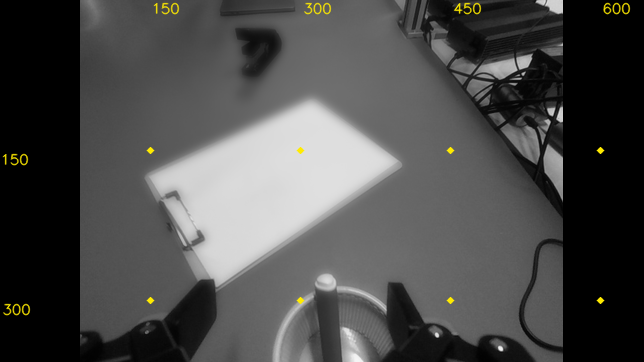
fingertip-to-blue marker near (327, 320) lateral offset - Right 14mm.
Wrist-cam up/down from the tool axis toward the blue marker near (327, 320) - Down.
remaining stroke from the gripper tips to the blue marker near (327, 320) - 30mm.
